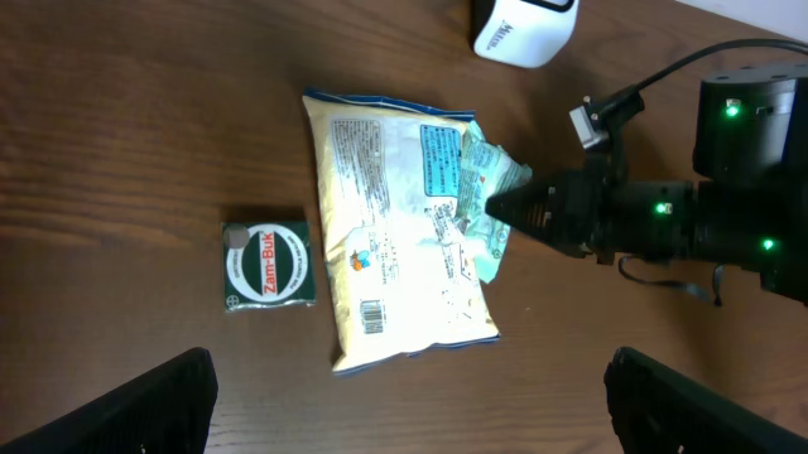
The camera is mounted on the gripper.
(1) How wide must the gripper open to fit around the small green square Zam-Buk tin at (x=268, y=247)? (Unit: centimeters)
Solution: 5.9
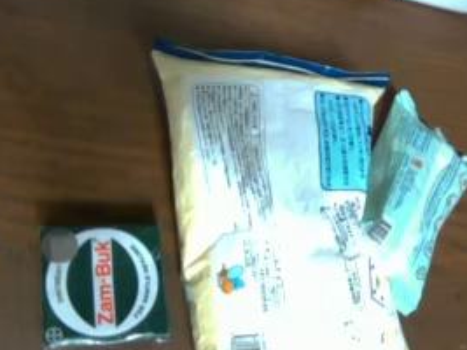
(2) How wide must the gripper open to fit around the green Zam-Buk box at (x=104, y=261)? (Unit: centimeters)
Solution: 5.9
